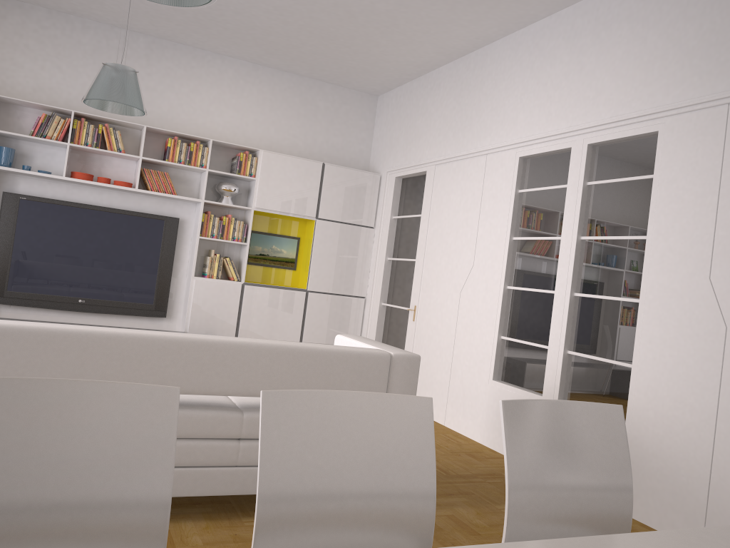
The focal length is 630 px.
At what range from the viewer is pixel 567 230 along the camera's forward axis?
181 inches

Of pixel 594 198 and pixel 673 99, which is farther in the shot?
pixel 594 198

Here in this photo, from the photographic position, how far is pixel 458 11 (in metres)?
5.20

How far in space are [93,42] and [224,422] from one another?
16.8 ft

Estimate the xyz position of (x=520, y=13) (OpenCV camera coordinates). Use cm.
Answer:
(125, -199, 511)

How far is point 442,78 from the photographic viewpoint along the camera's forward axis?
6.51m

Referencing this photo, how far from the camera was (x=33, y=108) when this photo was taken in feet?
20.4

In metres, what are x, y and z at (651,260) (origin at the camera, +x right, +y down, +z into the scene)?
(1.76, 0.00, 3.90)

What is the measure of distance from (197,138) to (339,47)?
5.77 ft

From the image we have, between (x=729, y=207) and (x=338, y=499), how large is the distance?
9.75 ft

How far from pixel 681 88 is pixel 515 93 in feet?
5.49

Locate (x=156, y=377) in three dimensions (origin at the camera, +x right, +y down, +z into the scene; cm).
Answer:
(-93, 52, 282)

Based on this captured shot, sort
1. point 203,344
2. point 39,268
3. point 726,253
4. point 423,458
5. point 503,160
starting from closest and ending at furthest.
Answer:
point 423,458 < point 203,344 < point 726,253 < point 503,160 < point 39,268

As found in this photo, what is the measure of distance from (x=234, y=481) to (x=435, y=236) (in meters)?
3.73

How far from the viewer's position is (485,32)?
556 cm

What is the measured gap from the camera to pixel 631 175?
4.17 meters

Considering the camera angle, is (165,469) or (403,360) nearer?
(165,469)

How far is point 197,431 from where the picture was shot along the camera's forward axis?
9.56 feet

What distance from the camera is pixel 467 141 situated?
594cm

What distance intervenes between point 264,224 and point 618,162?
162 inches

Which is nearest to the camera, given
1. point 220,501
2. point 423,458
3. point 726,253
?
point 423,458

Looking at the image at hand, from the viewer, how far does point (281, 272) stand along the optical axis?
24.1 ft

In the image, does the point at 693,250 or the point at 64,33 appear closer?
the point at 693,250
